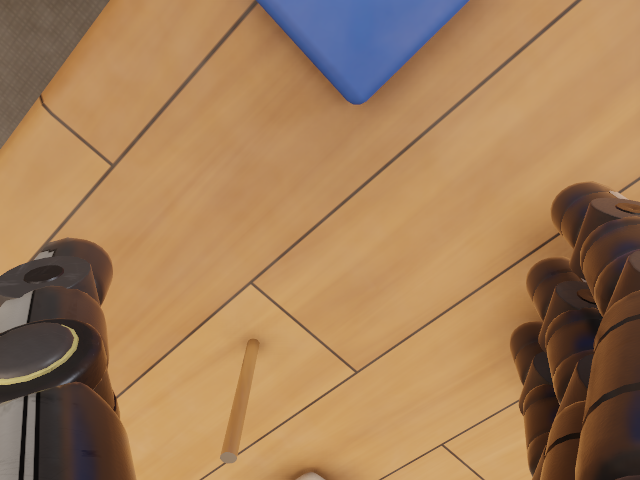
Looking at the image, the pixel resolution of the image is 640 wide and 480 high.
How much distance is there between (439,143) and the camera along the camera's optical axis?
0.845 ft

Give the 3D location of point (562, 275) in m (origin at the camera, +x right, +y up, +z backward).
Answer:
(0.086, -0.013, -0.144)

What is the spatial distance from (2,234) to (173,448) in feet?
0.771

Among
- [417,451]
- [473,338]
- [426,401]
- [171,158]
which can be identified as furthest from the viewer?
[417,451]

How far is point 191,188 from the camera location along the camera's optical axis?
27.0cm

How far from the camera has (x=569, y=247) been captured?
290 mm

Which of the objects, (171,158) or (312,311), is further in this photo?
(312,311)

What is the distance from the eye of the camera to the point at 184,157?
26.1 centimetres

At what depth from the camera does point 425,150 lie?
260 mm

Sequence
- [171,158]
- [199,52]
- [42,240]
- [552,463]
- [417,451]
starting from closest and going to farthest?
[552,463] < [199,52] < [171,158] < [42,240] < [417,451]

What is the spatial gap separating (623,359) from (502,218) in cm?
23.2

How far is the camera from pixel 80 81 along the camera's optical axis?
24.1cm

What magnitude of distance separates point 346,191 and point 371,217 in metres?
0.026

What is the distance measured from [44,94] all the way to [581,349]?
30.0 centimetres

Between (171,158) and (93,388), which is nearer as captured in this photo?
(93,388)

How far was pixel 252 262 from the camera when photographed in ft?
0.966

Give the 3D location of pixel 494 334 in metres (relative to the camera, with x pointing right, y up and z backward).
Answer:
(0.138, -0.075, -0.323)

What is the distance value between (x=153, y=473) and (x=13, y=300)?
0.358m

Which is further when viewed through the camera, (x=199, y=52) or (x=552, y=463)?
(x=199, y=52)

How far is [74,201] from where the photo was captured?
274 millimetres

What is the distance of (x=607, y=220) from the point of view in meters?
0.113

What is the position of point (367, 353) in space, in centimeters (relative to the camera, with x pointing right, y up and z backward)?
(3.8, -9.2, -33.1)

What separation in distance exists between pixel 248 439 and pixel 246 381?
4.92 inches
